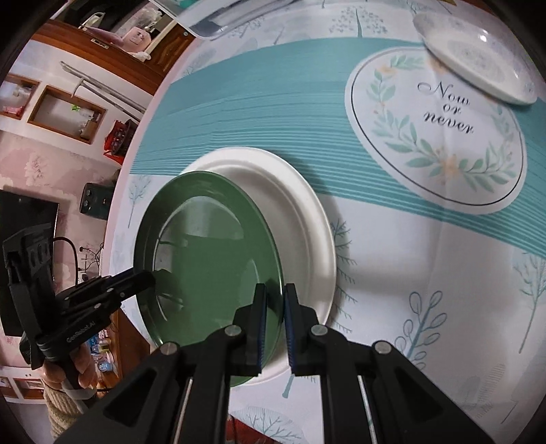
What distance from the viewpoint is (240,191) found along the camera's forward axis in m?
0.125

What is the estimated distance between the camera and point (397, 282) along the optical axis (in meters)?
0.127

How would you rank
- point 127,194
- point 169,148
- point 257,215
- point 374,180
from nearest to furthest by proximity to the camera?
1. point 257,215
2. point 374,180
3. point 169,148
4. point 127,194

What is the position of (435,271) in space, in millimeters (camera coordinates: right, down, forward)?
(115, 25, 114)

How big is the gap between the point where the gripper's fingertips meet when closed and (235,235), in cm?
4.6

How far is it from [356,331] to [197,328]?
0.126 meters

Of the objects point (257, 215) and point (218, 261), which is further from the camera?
point (218, 261)

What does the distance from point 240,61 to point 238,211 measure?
0.905 ft

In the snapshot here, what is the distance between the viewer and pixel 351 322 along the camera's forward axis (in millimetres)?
137

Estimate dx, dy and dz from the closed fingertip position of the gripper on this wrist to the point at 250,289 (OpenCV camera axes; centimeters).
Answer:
(-1.6, -0.1, 0.6)

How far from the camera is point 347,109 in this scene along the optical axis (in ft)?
0.517

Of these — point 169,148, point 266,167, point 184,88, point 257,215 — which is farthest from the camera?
point 184,88

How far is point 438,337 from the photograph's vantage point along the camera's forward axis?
0.340 ft

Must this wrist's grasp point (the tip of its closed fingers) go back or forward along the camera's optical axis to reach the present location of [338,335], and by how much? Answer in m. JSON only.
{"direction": "back", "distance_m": 0.057}

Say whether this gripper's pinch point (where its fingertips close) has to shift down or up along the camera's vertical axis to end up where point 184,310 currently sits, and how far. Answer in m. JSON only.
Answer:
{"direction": "down", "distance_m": 0.029}

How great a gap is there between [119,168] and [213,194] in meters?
1.598

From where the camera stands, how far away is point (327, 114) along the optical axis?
16.6cm

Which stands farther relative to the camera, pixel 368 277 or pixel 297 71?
pixel 297 71

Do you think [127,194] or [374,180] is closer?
[374,180]

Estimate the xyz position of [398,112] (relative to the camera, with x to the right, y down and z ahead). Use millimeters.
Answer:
(109, -108, 135)

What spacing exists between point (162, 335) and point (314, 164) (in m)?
0.212

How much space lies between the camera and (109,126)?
3.115 feet

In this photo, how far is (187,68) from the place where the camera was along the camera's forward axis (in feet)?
1.056

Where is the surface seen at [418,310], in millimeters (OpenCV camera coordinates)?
(103, 54, 116)

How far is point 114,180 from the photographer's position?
1.173m

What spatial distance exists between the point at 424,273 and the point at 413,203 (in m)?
0.052

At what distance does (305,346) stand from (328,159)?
0.143 meters
